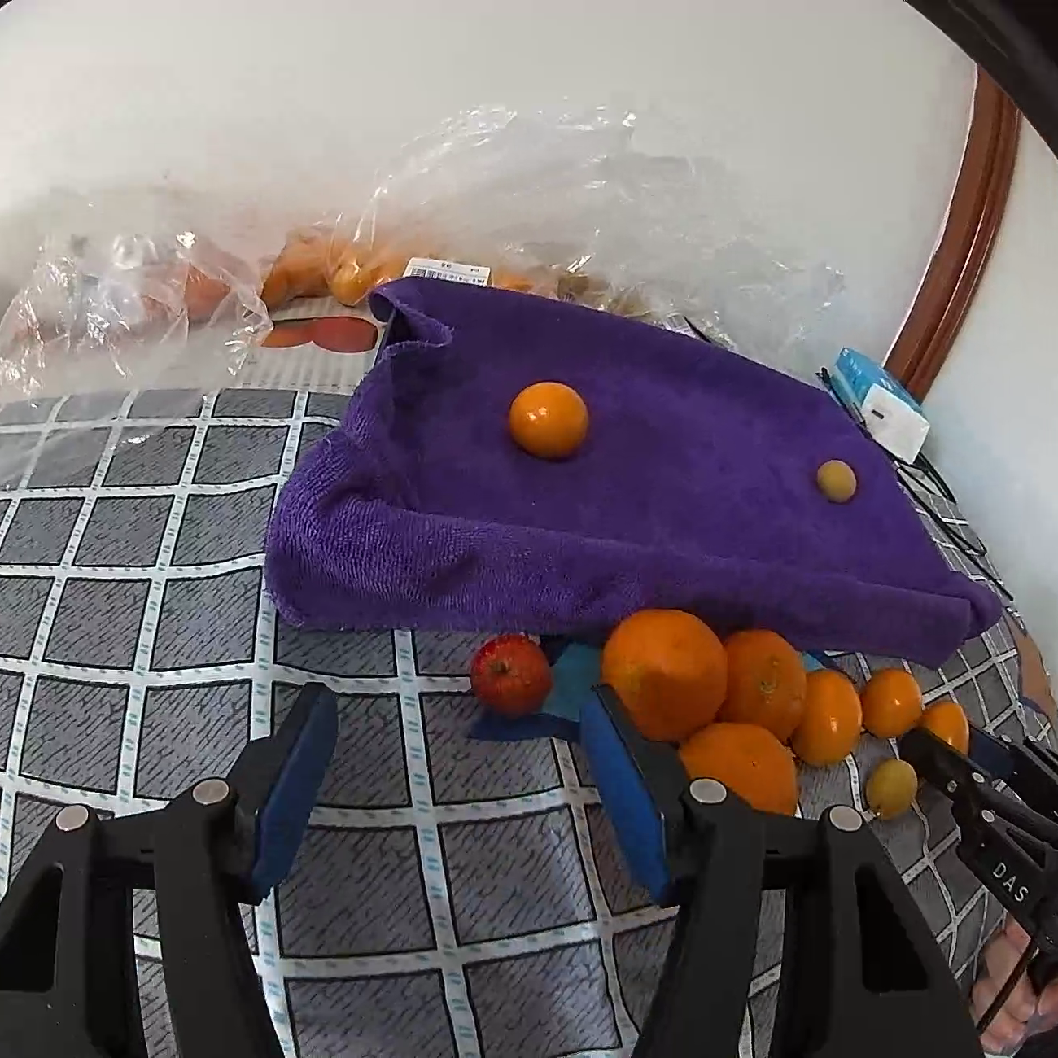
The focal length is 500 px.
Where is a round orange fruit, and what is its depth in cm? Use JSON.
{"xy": [662, 659], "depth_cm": 12.6}
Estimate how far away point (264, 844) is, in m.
0.062
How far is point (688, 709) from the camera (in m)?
0.122
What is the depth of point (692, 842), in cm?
6.1
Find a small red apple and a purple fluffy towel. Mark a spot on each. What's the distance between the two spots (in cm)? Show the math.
Small red apple: at (509, 670), depth: about 13.1 cm
Purple fluffy towel: at (409, 519), depth: about 13.1 cm
Difference across the image: about 4.8 cm
Depth difference = 13.1 - 13.1 = 0.0 cm
Straight-line distance = sqrt(difference across the image^2 + depth difference^2) = sqrt(4.8^2 + 0.0^2) = 4.8 cm
